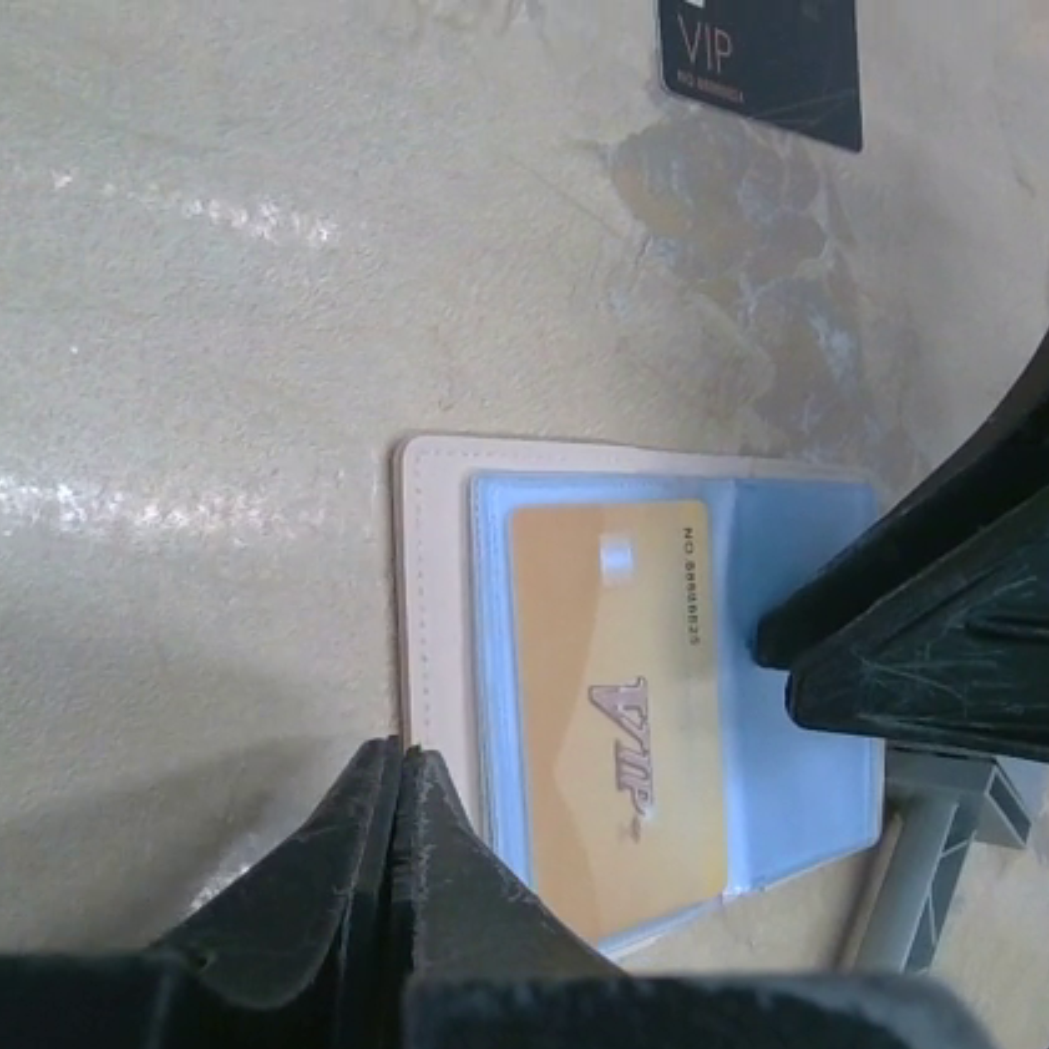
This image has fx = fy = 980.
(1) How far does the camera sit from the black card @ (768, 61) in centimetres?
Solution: 23.8cm.
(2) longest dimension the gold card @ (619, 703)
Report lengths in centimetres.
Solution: 8.5cm.
